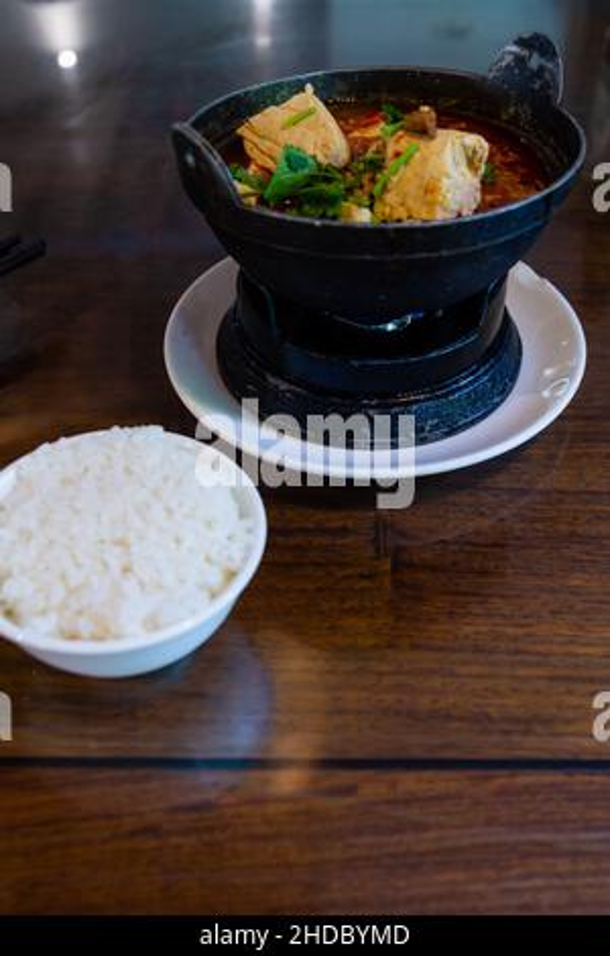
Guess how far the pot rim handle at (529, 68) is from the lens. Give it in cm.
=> 84.5 centimetres
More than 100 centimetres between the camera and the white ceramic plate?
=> no
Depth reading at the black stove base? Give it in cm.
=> 77.8 centimetres
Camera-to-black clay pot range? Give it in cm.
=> 69.9 centimetres
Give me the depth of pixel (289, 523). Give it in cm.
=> 77.0 centimetres
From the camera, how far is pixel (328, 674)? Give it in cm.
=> 69.7 centimetres
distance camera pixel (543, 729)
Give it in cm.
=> 67.4 centimetres
